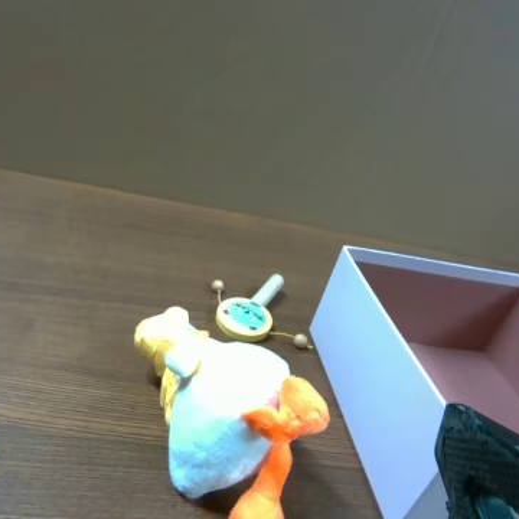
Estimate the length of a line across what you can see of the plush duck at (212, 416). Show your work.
Actual size: about 8.8 cm
Edges: (178, 489), (247, 343)
Size in the image = sqrt((247 - 178)^2 + (489 - 343)^2) = 161 px
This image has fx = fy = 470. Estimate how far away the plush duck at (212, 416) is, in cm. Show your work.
Depth = focal length * actual size / size in the image = 470 * 8.8 / 161 = 25.7 cm
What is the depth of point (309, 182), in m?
0.612
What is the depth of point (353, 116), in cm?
56.9
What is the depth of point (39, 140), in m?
0.570
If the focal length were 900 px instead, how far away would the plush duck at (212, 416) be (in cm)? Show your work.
Depth = focal length * actual size / size in the image = 900 * 8.8 / 161 = 49.2 cm
